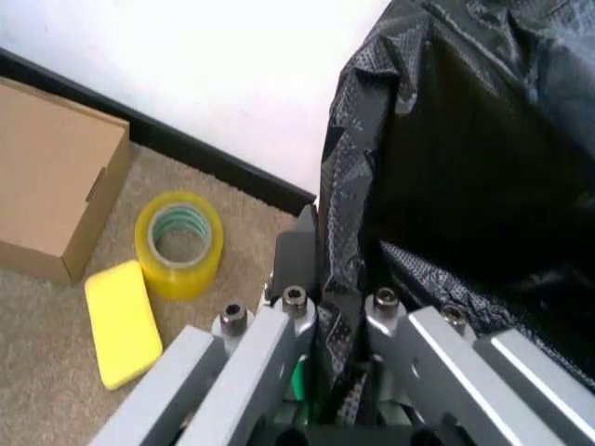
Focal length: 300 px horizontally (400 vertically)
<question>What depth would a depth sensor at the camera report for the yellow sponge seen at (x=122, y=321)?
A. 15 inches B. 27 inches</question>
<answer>A</answer>
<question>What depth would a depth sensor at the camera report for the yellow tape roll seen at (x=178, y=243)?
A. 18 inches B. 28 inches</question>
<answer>A</answer>
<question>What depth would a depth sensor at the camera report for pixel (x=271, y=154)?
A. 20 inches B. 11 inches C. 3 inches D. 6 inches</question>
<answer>A</answer>
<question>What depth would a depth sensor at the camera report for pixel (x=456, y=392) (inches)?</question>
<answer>3 inches</answer>
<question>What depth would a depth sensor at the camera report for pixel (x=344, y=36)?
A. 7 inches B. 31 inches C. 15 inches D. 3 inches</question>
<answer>C</answer>
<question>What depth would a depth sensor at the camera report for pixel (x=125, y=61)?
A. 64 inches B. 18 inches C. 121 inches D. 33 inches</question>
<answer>B</answer>
